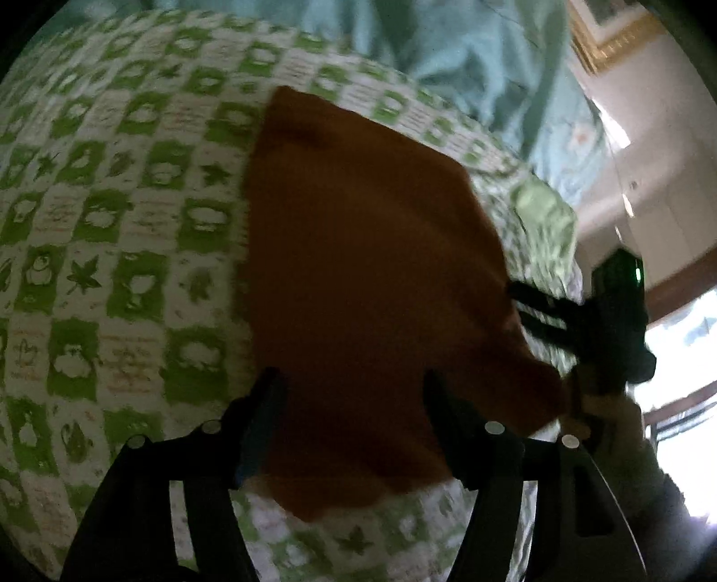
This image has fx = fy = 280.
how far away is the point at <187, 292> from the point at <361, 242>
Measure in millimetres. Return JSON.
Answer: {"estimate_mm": 118}
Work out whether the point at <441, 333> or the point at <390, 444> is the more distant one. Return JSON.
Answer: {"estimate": "point at <441, 333>"}
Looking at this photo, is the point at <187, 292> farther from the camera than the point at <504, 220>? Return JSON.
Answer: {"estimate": false}
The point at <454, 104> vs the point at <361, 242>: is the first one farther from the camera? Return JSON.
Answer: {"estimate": true}
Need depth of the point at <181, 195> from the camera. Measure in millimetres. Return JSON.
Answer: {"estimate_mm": 156}
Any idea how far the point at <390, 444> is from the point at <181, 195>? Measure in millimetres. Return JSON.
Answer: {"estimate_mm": 216}
